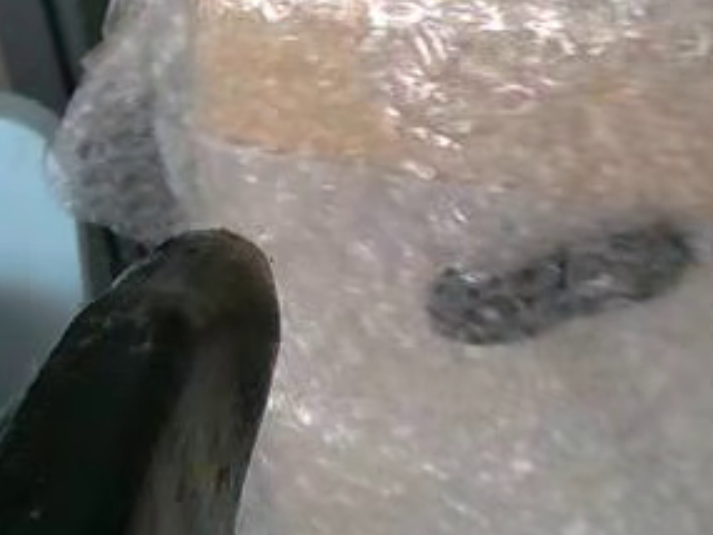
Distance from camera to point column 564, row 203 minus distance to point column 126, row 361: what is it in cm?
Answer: Roughly 11.1 centimeters
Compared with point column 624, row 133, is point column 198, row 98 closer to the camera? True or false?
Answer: False
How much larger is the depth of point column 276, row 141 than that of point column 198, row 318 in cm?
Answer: Roughly 11.7 centimeters
